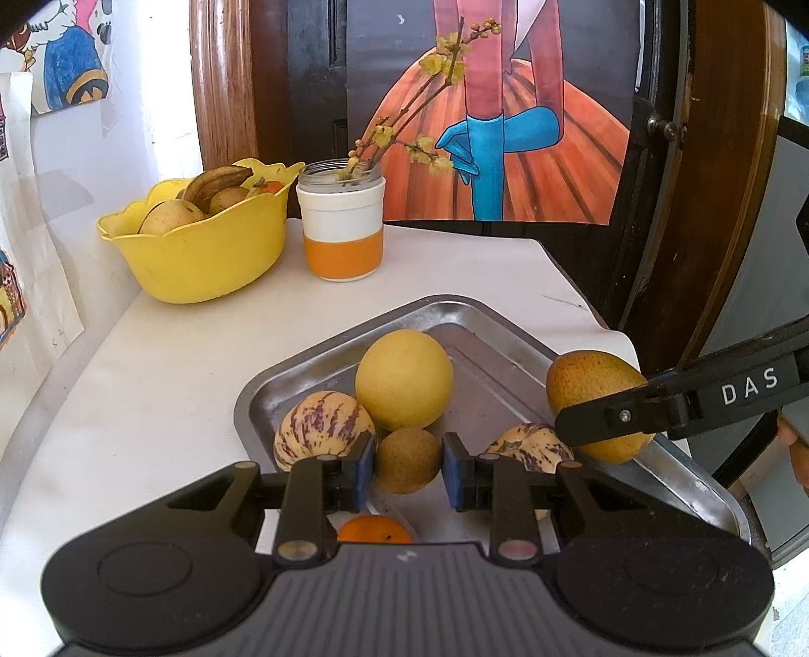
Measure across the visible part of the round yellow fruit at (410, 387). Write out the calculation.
Physical size ≈ 5.3 cm
Opposite edges: (375, 342), (436, 419)
Apparent size = √((436 − 375)² + (419 − 342)²) = 98 px
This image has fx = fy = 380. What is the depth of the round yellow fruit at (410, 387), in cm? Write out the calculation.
Depth = focal length × physical size / apparent size = 380 × 5.3 / 98 = 20.6 cm
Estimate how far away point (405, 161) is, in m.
0.61
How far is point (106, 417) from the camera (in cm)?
20.8
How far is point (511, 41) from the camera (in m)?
0.47
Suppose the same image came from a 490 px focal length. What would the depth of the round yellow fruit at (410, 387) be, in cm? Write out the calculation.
Depth = focal length × physical size / apparent size = 490 × 5.3 / 98 = 26.5 cm
